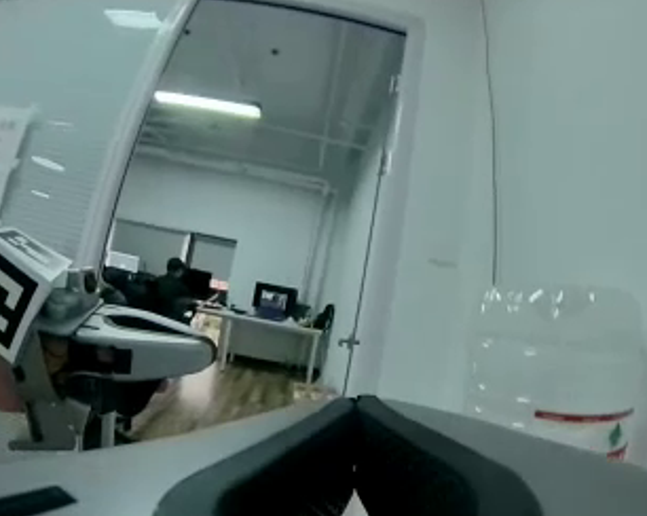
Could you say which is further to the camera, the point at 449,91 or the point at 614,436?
the point at 449,91

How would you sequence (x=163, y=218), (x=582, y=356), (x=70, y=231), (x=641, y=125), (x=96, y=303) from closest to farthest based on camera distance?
(x=96, y=303) < (x=582, y=356) < (x=641, y=125) < (x=70, y=231) < (x=163, y=218)

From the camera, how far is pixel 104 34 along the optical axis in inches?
39.68

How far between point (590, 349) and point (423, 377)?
28.35 inches

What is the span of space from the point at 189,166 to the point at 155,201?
0.77 m

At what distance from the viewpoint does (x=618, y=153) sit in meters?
0.42

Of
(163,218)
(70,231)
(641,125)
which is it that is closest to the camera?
(641,125)

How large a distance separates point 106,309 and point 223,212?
4.77 meters

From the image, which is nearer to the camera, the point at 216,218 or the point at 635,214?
the point at 635,214

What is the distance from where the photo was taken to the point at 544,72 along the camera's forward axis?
63.7 centimetres

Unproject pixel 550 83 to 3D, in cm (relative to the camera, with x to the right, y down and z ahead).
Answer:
(55.7, -43.2, 61.4)

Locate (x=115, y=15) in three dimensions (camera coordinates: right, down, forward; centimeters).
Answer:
(-89.2, -98.7, 101.7)

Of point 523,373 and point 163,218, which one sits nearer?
point 523,373

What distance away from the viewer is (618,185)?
422 millimetres

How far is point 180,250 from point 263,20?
11.300 ft

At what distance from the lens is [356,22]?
112.3cm

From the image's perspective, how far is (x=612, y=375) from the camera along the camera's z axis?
27.9 centimetres

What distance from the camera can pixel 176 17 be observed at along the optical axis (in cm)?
102.0

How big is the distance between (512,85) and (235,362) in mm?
4680

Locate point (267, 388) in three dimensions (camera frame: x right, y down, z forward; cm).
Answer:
(-69.5, 158.4, 377.3)

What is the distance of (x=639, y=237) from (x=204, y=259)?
197.47 inches

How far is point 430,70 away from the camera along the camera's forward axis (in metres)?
1.06

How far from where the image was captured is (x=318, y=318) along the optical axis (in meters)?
4.36
